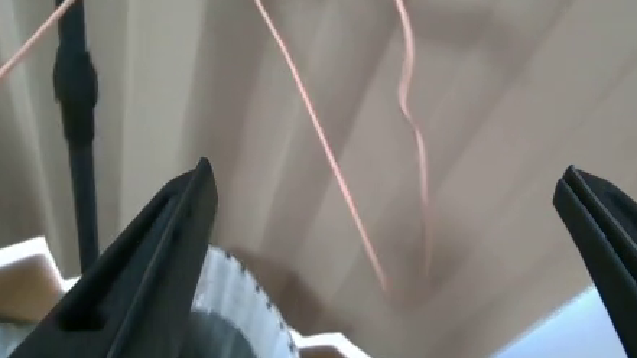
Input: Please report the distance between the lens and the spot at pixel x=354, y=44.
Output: 60.4 centimetres
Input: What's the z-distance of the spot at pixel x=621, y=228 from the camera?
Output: 14.6 centimetres
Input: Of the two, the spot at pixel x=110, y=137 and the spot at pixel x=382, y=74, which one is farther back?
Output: The spot at pixel x=110, y=137
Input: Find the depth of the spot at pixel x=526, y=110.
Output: 65.1 centimetres
